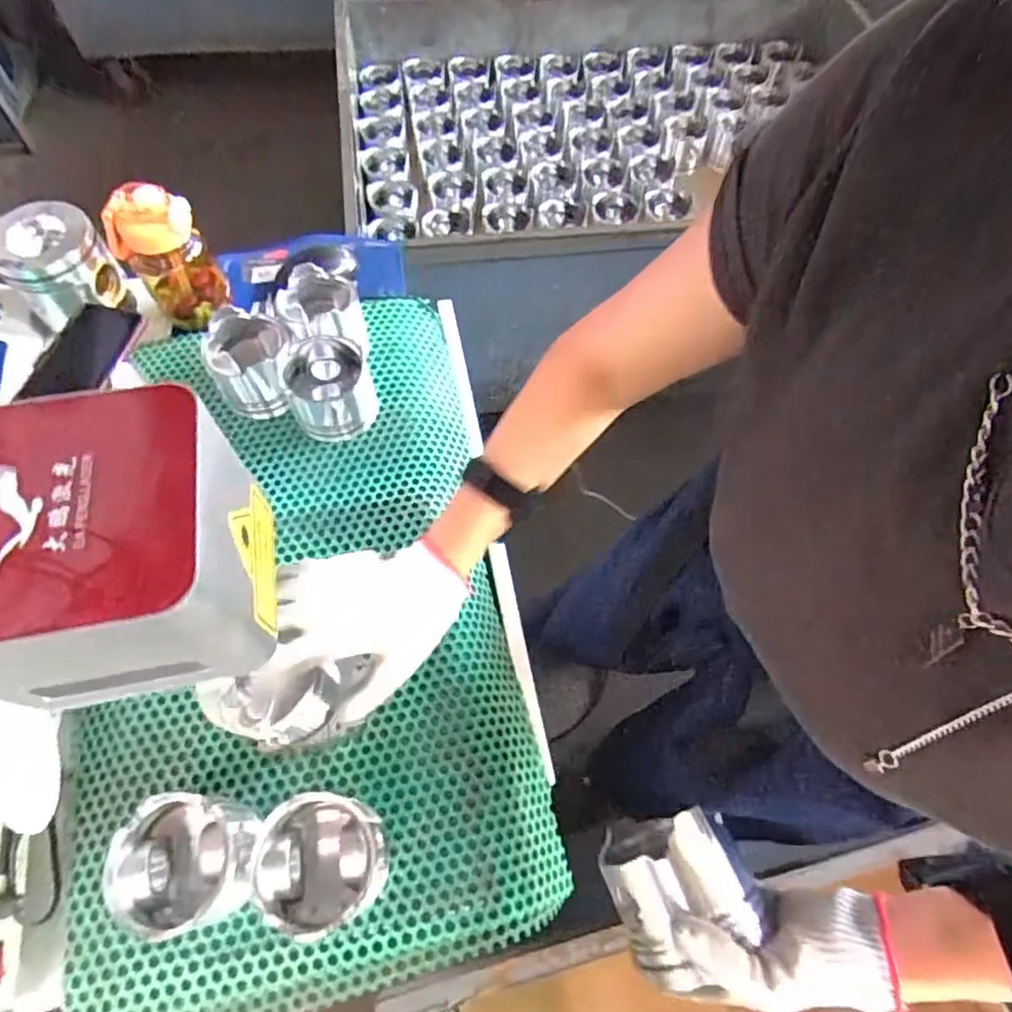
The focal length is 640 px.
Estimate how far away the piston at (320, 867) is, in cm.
50.2
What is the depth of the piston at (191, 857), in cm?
49.7
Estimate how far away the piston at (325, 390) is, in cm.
71.5
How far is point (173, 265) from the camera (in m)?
0.713
